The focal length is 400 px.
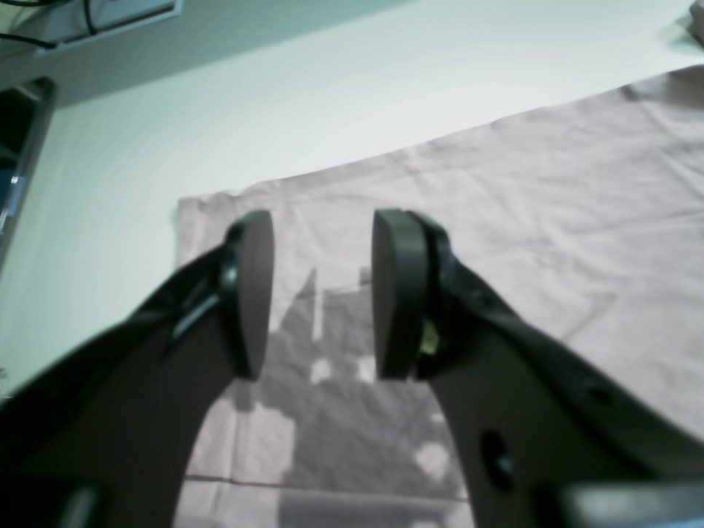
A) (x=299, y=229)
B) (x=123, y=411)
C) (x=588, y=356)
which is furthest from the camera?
(x=299, y=229)

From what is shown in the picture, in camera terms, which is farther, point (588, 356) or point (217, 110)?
point (217, 110)

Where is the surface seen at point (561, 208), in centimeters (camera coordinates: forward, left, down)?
(27.0, -13.8, -3.7)

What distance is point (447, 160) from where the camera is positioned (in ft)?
1.004

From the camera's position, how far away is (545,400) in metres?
0.060

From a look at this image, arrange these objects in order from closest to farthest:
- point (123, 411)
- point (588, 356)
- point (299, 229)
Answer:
point (123, 411)
point (588, 356)
point (299, 229)

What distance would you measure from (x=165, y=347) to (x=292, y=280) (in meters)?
0.234

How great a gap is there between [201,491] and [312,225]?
20.8 cm

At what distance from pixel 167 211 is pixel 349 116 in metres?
0.186

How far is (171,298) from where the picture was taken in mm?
82

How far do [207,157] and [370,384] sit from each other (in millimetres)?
256

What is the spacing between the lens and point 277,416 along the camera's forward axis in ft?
0.894

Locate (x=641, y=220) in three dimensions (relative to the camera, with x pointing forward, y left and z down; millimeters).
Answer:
(254, -179, -27)

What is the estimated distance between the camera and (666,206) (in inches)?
9.96

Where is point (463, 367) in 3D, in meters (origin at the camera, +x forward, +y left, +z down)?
(0.086, -0.023, 0.022)

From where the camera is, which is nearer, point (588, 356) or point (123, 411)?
point (123, 411)

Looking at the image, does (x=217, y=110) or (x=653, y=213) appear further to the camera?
(x=217, y=110)

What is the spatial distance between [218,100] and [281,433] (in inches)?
12.37

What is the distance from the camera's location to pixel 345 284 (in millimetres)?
293

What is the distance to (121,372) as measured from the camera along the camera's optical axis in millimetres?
61

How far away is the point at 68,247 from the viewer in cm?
37.9

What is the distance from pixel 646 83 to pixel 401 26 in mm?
198

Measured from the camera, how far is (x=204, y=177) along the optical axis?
36.3 centimetres
